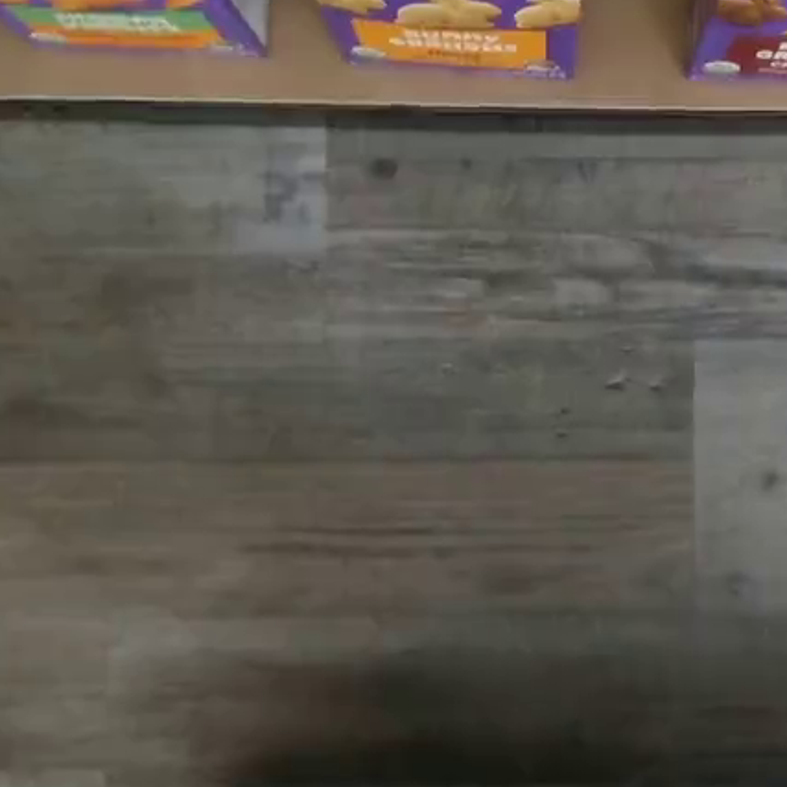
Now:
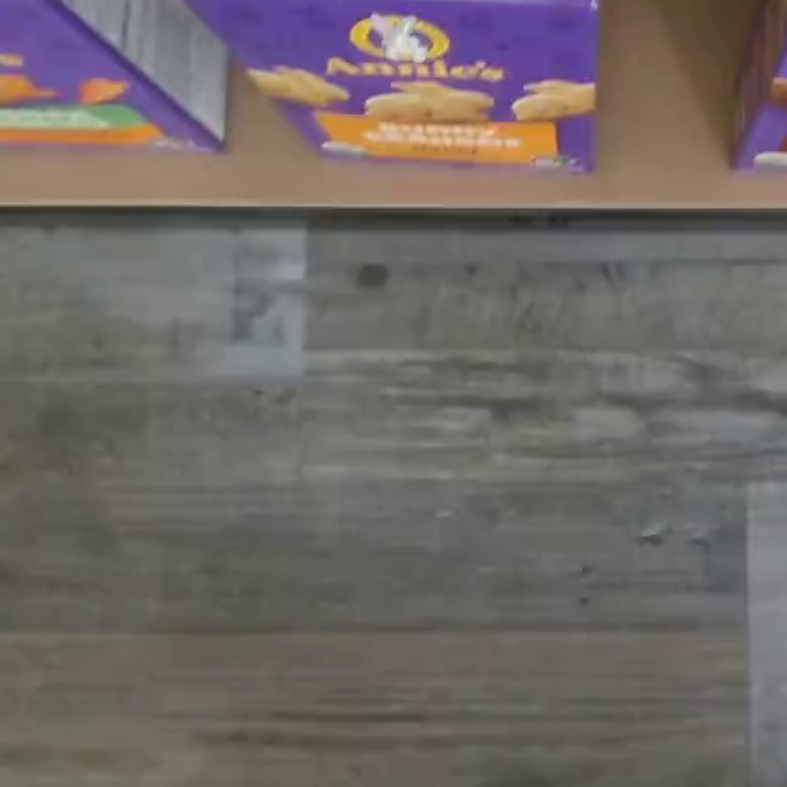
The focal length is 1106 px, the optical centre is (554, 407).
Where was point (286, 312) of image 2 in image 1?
[310, 198]
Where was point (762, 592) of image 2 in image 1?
[705, 429]
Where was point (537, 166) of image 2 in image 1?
[528, 71]
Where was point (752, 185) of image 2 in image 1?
[702, 90]
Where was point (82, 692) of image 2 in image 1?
[144, 512]
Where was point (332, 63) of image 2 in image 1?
out of view
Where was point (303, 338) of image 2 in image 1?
[325, 219]
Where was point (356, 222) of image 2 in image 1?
[369, 121]
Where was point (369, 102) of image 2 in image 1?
[401, 10]
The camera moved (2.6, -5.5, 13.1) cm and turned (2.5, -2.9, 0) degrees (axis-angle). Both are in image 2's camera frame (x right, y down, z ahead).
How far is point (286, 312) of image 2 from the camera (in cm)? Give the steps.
Match in image 1: (310, 198)
Lens distortion: small
With the camera's turn undone = (310, 198) rotated by (-2.5, 2.9, 0) degrees = (370, 249)
Disparity in x = 370 - 286 = 84 px
Pixels from centre = 370 - 554 = -184 px
Depth = (focal length * move right - pixels from centre * move ahead) / disparity = (1106 * 2.6 - (-184) * 13.1) / 84 = (2875.6 - (-2410.4)) / 84 = 5286 / 84 = 62.9 cm
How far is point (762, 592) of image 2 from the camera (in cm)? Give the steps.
Match in image 1: (705, 429)
Lens distortion: small
With the camera's turn undone = (705, 429) rotated by (-2.5, 2.9, 0) degrees = (763, 478)
Disparity in y = 478 - 592 = -114 px
Pixels from centre = 478 - 407 = 71 px
Depth = (focal length * move down - pixels from centre * move ahead) / disparity = (1106 * (-5.5) - 71 * 13.1) / (-114) = (-6083 - 930.1) / (-114) = -7013.1 / (-114) = 61.5 cm
